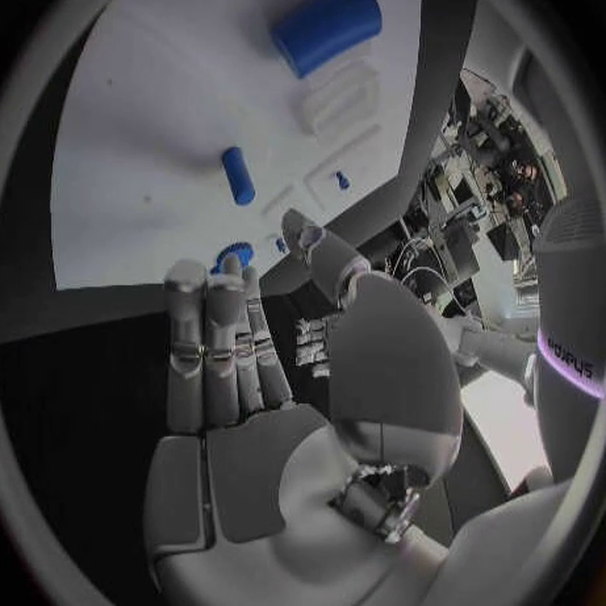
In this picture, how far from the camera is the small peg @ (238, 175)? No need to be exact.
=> roughly 11 centimetres
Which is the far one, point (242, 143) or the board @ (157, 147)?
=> point (242, 143)
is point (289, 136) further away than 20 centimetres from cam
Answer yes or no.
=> no
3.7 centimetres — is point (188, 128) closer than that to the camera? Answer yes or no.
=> no
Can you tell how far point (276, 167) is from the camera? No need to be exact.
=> roughly 17 centimetres
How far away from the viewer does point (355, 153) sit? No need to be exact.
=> roughly 19 centimetres
